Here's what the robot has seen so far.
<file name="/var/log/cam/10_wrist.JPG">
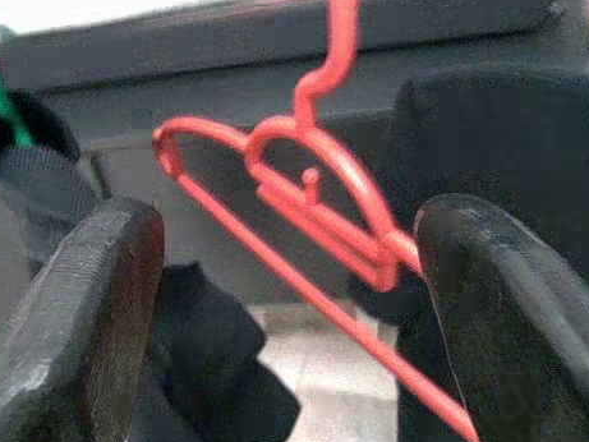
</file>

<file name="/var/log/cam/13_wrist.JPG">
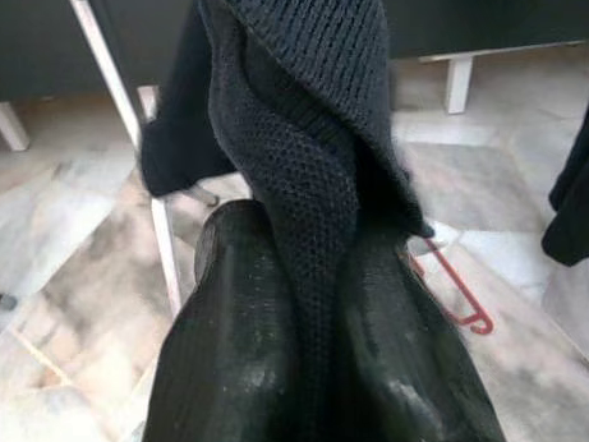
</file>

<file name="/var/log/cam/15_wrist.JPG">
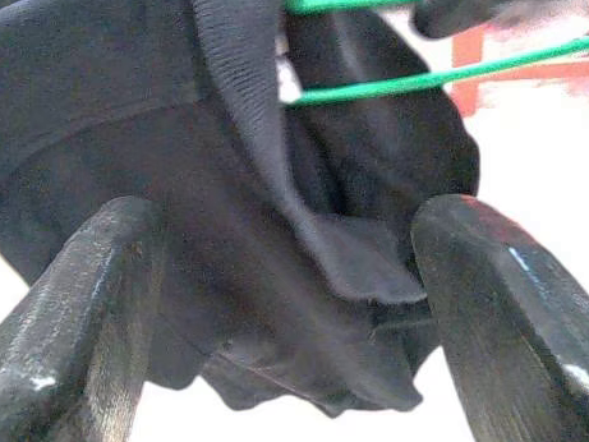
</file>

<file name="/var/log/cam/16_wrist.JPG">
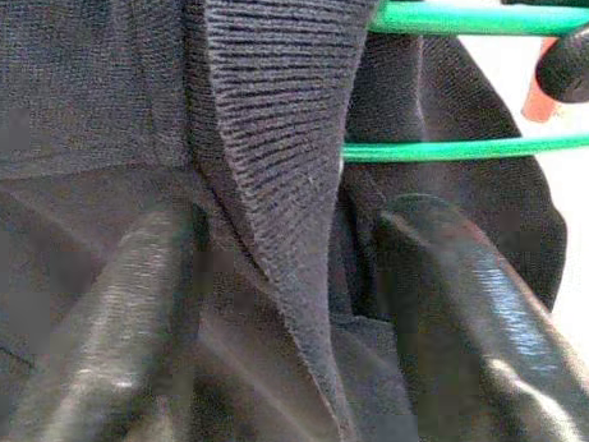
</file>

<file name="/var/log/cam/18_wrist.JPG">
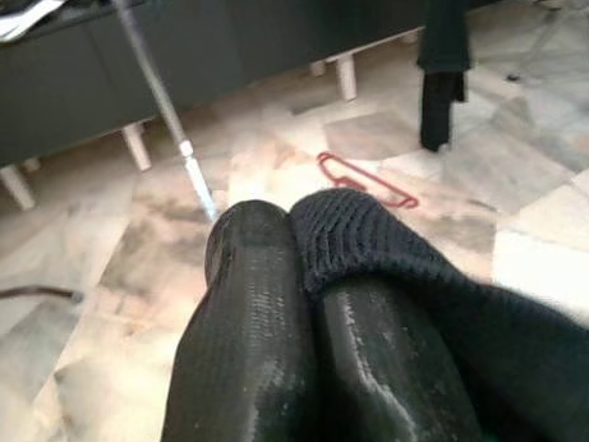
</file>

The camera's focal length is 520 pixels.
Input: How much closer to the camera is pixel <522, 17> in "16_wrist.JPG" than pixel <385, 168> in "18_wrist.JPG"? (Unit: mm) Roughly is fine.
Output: 1306 mm
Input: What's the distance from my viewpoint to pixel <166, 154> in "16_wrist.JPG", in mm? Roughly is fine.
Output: around 99 mm
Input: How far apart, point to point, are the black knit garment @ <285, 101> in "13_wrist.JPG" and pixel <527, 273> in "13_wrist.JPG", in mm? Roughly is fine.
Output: around 952 mm
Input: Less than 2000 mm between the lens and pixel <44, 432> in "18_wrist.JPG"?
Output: yes
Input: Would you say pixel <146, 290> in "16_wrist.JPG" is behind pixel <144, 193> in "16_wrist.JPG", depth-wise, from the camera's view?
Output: no
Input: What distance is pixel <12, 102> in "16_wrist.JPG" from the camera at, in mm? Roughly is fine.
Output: around 95 mm
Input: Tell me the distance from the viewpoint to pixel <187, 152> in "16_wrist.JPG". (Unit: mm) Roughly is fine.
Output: around 98 mm
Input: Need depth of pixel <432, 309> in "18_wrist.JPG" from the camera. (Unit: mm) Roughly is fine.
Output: around 73 mm
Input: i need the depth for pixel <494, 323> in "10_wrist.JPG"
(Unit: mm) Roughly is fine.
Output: around 75 mm
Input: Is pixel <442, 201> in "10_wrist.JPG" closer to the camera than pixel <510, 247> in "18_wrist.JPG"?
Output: yes
